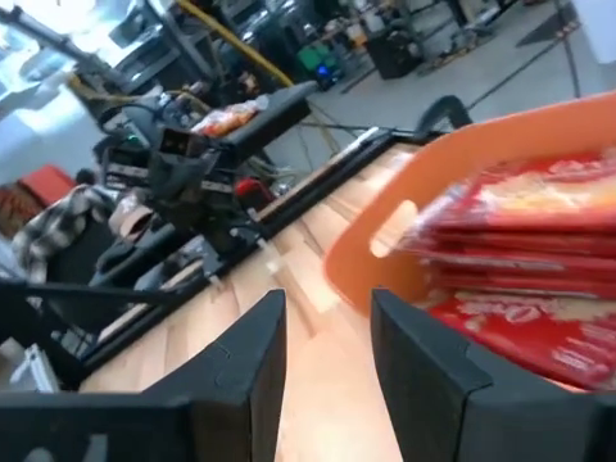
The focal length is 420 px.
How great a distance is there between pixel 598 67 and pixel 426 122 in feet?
6.99

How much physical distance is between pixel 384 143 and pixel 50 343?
0.69m

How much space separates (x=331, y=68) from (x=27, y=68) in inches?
124.14

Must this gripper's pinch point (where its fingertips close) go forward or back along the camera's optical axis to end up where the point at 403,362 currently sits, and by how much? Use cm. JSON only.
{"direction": "back", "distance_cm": 2.6}

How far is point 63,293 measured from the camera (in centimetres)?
67.9

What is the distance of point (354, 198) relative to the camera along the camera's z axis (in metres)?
0.69

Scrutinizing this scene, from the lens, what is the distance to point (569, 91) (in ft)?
7.06

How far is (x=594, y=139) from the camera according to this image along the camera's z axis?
28.0 centimetres

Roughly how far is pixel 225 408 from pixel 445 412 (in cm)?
3.9

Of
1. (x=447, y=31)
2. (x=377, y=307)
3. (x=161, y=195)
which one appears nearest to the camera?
(x=377, y=307)

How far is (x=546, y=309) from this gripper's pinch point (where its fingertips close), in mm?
182

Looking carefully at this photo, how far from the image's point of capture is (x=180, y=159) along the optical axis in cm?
59.8

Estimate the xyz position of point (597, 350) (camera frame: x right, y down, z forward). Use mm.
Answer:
(137, 57, 200)

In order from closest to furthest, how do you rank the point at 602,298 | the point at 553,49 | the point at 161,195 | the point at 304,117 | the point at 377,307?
1. the point at 377,307
2. the point at 602,298
3. the point at 161,195
4. the point at 304,117
5. the point at 553,49

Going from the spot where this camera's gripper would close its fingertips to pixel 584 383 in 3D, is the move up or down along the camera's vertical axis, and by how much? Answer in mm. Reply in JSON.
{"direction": "down", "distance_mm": 50}

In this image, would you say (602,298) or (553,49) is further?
(553,49)

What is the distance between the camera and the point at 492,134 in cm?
33.2

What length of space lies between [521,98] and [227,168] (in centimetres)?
225.4

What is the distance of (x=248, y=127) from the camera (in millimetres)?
1131

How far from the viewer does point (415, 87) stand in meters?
3.45

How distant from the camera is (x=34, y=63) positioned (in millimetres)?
3673

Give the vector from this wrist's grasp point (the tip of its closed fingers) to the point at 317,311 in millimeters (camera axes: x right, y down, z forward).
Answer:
(4, 74, 373)

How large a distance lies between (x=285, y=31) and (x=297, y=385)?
5.02m

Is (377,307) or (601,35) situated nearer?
(377,307)

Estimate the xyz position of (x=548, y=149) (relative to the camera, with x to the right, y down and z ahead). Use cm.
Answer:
(17.4, -5.9, 30.5)

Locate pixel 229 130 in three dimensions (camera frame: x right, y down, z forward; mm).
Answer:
(-230, -292, 1201)

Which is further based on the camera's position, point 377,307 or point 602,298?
point 602,298
